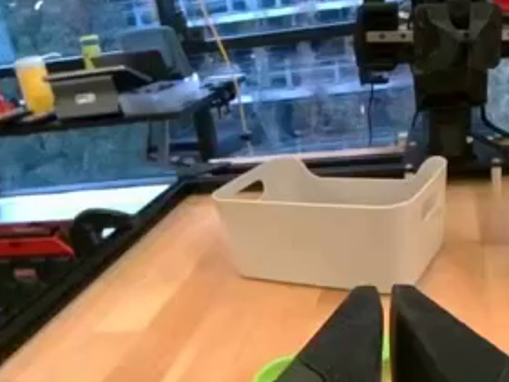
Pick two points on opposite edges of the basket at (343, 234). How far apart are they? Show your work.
True span ≈ 19.8 cm
Edges: (223, 225), (442, 225)
Apparent span = 442 - 223 = 219 px
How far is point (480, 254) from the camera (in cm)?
54.0
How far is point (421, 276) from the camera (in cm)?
51.5
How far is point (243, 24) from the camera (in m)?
3.41
